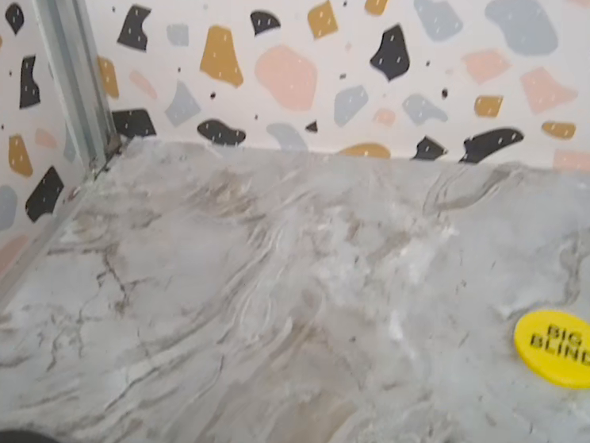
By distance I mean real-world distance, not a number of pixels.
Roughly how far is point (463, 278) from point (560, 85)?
193 millimetres

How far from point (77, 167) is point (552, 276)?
17.45 inches

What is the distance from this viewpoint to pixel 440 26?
44.3cm

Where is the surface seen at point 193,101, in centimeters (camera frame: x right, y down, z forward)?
(-10.3, -11.0, 52.0)

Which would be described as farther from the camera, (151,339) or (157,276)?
(157,276)

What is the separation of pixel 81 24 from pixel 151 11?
67 mm

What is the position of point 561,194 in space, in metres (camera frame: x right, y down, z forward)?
(0.206, -0.020, 0.438)

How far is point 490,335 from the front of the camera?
13.11 inches

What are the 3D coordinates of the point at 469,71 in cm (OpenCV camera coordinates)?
(14.3, -11.6, 46.0)

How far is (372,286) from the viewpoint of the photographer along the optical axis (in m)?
0.365

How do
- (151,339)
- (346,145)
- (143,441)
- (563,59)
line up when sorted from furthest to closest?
(346,145), (563,59), (151,339), (143,441)

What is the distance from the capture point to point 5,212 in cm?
44.3

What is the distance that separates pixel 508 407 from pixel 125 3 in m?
0.425

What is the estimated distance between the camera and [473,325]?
33.9cm

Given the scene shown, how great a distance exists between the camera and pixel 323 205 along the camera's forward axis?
1.424 feet

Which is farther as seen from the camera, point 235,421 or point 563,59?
point 563,59

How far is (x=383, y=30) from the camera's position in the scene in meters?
0.451

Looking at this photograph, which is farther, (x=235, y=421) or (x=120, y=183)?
(x=120, y=183)

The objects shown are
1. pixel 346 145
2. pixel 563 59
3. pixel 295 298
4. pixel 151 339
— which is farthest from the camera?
pixel 346 145

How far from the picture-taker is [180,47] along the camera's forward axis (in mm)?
488

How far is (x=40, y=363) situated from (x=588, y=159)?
46.5 cm

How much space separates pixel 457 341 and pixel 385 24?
0.251 m

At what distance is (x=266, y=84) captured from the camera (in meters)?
0.497
